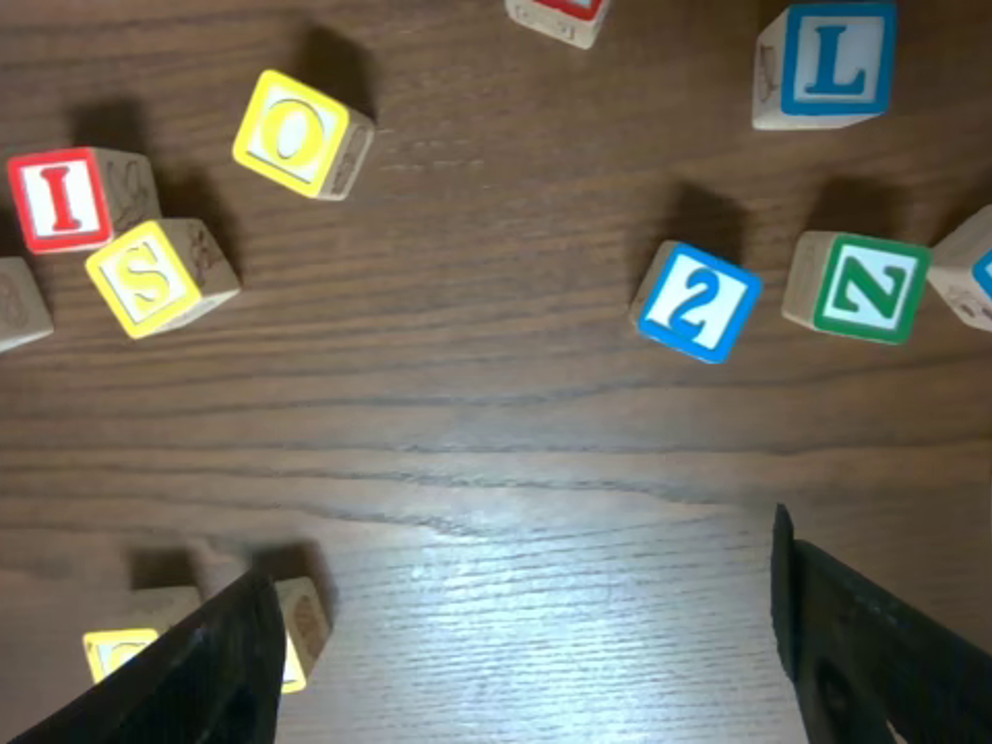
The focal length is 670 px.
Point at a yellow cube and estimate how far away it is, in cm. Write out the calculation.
Position in the image: (166, 277)
Endpoints: (111, 307), (215, 243)
Size in the image = sqrt((215 - 111)^2 + (307 - 243)^2) = 122 px
True size ≈ 4.0 cm
Depth = focal length * true size / size in the image = 670 * 4.0 / 122 = 22.0 cm
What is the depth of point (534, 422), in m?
0.248
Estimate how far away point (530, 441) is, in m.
0.250
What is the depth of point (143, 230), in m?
0.213
